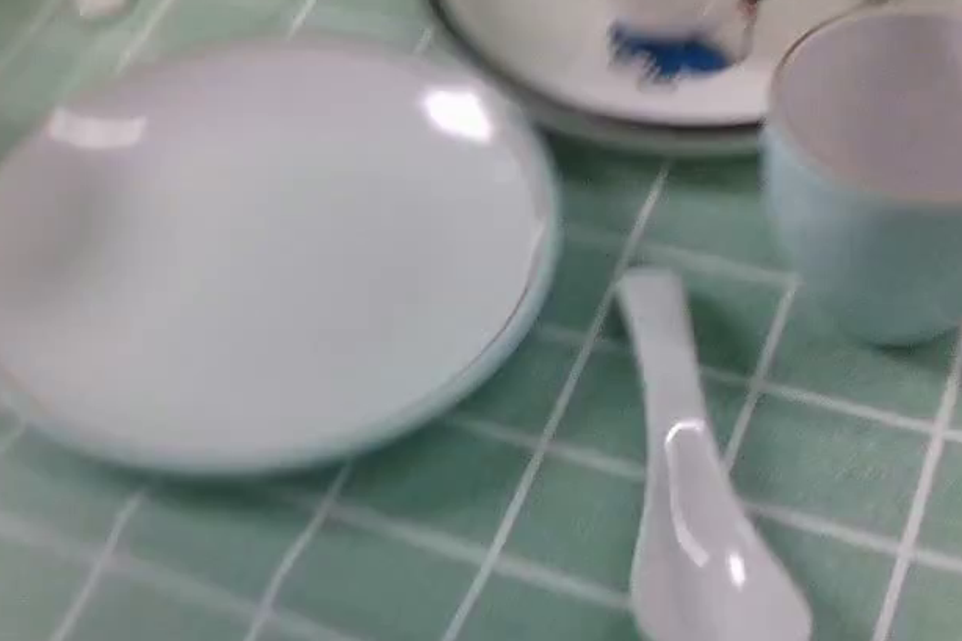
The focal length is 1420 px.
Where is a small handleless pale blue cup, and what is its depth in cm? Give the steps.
Pixel: (925, 97)
Endpoints: (927, 10), (927, 339)
Size in pixels = 339 - 10 = 329 px
Real size ~ 8.4 cm
Distance = focal length * real size / size in pixels = 1420 * 8.4 / 329 = 36.3 cm
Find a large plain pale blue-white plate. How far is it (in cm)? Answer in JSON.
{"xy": [256, 254], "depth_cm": 42.8}
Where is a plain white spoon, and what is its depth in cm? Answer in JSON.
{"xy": [715, 599], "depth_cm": 34.1}
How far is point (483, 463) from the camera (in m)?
0.388
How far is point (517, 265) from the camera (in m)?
0.404
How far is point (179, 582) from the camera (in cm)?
37.6
